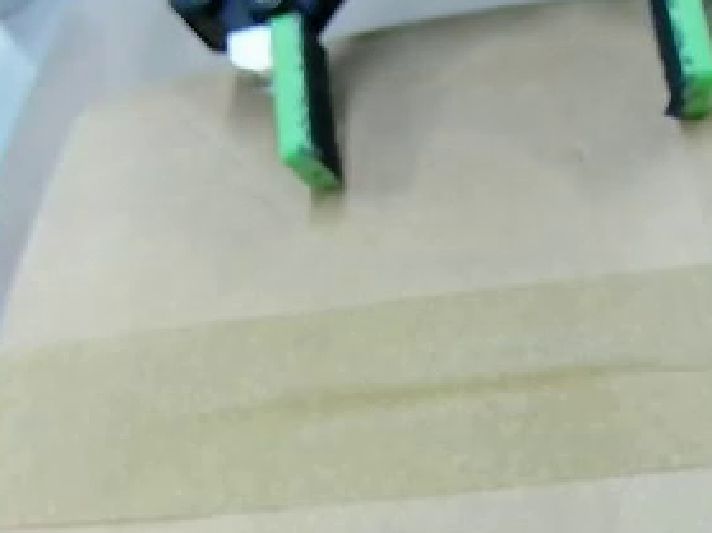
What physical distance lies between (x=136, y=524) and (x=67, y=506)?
0.020 meters

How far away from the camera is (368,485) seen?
0.177m

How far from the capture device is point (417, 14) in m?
0.447

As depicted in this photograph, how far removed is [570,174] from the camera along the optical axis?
0.210 meters

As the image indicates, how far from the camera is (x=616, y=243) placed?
0.635ft

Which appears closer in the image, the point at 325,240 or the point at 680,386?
the point at 680,386

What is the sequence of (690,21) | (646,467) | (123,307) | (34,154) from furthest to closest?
(34,154)
(123,307)
(690,21)
(646,467)

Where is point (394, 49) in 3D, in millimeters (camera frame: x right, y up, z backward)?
(9, 62, -260)

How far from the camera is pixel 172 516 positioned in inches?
7.35

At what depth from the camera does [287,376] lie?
0.656 ft

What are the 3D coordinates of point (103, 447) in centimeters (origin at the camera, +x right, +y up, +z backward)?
(-5.8, -3.9, -20.4)

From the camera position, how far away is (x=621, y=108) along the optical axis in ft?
0.719

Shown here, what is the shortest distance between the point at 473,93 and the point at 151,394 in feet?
0.361

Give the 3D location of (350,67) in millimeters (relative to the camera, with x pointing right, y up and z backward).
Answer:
(-3, 56, -261)

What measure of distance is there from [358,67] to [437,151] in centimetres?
4.7

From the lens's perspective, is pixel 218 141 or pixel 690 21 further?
pixel 218 141

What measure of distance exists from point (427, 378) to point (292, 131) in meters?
0.066

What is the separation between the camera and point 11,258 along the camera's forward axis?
437 mm

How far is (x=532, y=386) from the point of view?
179 mm

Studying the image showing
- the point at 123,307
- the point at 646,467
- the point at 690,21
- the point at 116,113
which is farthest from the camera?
the point at 116,113

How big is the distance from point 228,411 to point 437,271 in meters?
0.055

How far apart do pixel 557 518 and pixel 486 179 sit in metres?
0.088

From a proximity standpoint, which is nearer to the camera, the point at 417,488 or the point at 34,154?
the point at 417,488
